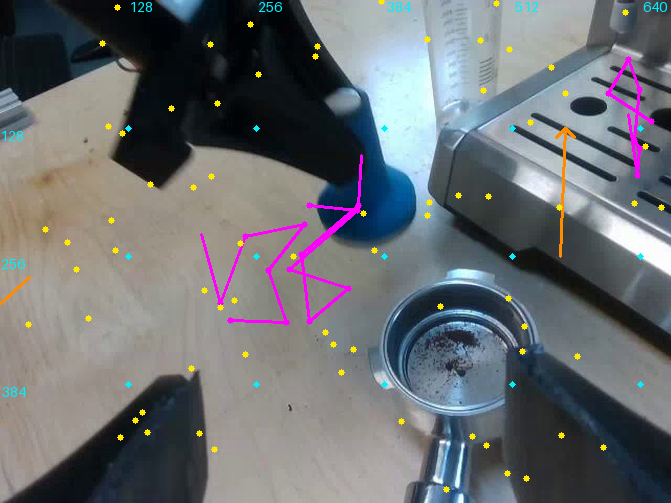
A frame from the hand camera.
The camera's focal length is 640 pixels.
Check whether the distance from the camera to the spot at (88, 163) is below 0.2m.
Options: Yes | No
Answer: No
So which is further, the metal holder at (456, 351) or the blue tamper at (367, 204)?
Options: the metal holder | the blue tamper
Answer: the blue tamper
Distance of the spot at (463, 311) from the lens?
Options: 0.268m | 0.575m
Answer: 0.268m
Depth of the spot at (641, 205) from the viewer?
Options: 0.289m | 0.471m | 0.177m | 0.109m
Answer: 0.289m
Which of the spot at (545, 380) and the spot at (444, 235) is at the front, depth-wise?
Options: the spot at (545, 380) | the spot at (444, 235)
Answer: the spot at (545, 380)
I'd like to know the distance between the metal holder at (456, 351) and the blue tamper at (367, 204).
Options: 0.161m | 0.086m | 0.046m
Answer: 0.086m
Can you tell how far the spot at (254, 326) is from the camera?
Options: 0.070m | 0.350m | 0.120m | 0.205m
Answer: 0.350m
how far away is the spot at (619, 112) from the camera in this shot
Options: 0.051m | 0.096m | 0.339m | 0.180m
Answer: 0.339m
